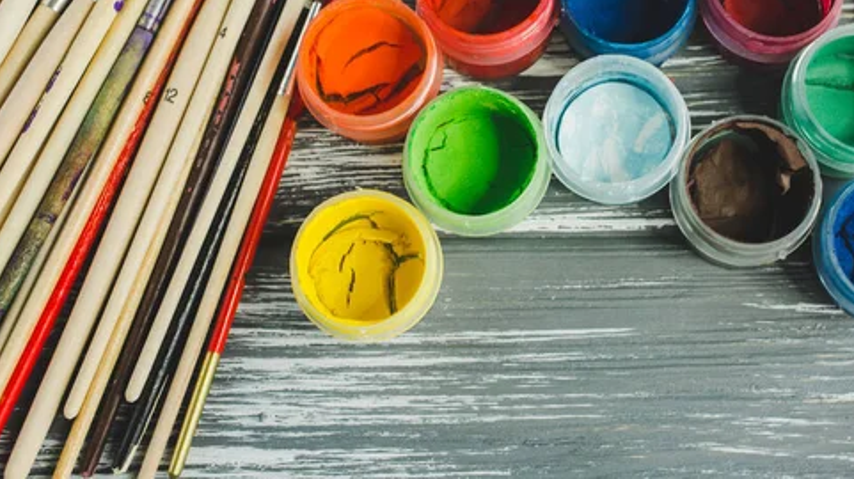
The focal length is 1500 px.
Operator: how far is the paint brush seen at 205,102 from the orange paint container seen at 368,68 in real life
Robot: 4.5cm
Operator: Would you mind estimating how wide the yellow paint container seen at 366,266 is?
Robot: 4.0cm
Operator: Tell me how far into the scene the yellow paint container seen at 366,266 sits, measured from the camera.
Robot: 40.6cm
